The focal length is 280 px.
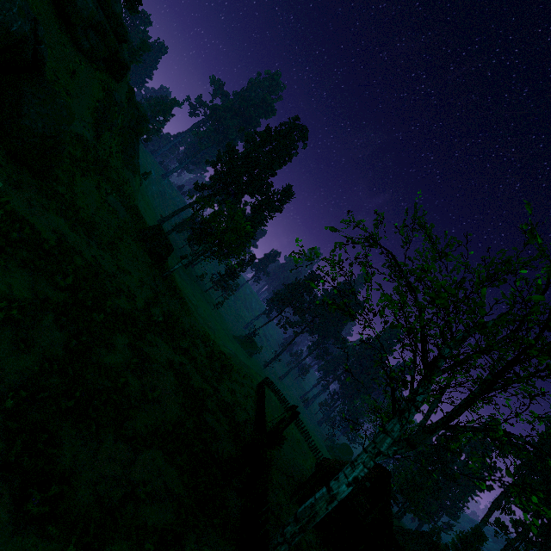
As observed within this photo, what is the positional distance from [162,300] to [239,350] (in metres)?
36.1

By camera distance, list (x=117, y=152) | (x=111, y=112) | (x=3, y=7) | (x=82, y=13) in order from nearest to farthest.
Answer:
(x=3, y=7), (x=82, y=13), (x=111, y=112), (x=117, y=152)

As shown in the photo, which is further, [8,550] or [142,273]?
[142,273]

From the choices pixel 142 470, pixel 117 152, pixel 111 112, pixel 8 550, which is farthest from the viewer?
pixel 117 152

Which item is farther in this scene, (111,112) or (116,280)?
(111,112)

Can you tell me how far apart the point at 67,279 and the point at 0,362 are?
4286mm

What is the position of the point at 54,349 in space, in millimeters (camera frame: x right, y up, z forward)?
(-7058, -2353, 8805)

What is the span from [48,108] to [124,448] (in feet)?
53.5

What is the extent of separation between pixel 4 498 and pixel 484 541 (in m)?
73.5

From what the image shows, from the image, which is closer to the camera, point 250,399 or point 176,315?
point 176,315

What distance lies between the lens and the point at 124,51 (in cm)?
2359

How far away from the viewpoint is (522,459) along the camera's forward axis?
6675cm

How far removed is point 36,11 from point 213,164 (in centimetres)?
3748

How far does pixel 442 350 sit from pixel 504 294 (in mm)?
4047

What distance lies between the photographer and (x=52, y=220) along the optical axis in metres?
14.0

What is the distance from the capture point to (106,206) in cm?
2028

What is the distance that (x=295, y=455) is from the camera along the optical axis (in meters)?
39.6

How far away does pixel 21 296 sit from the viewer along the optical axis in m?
8.71

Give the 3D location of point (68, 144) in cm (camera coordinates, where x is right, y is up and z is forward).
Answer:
(-1368, 867, 1820)

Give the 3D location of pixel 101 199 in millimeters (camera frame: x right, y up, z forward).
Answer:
(-12636, 5523, 19969)

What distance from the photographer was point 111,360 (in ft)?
35.4

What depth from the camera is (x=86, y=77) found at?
71.3 feet

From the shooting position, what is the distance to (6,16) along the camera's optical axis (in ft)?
37.0
